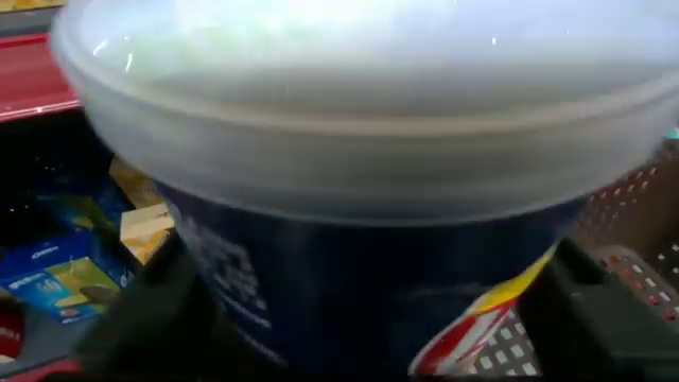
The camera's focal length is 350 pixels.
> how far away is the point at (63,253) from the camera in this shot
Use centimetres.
40 cm
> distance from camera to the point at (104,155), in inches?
20 in
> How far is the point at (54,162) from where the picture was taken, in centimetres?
48 cm
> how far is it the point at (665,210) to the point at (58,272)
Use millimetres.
579 mm
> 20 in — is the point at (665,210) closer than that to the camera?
yes
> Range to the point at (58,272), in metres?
0.40 m
